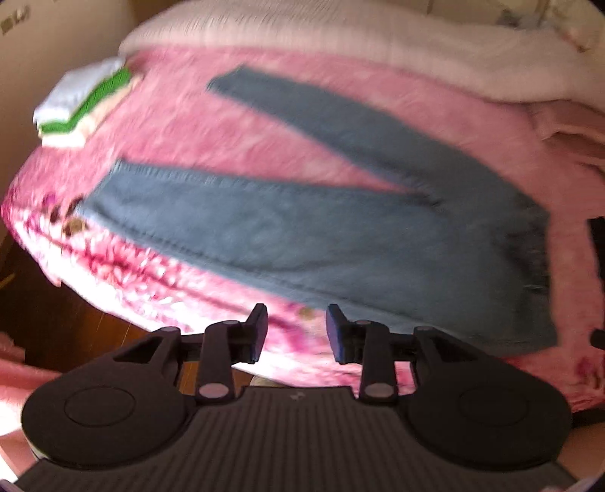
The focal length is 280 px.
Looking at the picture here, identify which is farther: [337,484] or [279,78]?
[279,78]

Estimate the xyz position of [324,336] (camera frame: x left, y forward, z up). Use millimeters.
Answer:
(-35, 380, -117)

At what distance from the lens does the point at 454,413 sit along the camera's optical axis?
49 mm

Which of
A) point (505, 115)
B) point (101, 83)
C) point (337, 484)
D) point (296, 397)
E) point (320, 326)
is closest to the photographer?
point (337, 484)

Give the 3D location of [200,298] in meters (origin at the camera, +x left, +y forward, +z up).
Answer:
(0.144, 0.399, -0.069)

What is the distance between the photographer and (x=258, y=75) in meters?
0.654

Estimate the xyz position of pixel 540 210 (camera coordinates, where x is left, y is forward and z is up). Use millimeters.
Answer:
(-536, 465, 89)

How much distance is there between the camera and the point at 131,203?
1.503ft

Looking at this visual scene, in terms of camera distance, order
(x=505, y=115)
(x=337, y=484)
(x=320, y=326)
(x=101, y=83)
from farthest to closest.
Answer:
1. (x=505, y=115)
2. (x=101, y=83)
3. (x=320, y=326)
4. (x=337, y=484)

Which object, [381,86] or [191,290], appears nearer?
[191,290]

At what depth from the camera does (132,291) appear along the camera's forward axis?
0.409 meters

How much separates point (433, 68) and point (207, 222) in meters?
0.744

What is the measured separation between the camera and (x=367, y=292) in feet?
1.308

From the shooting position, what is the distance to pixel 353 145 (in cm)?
53.7

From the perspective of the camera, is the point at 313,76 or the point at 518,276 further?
the point at 313,76

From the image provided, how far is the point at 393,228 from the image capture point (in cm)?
44.7

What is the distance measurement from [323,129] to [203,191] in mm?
276

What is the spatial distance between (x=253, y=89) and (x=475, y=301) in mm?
662

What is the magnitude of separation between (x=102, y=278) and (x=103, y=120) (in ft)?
1.592

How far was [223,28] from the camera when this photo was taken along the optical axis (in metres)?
0.686

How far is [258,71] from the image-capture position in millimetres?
664

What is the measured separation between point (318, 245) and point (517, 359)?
0.385 m

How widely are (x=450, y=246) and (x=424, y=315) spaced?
131 millimetres
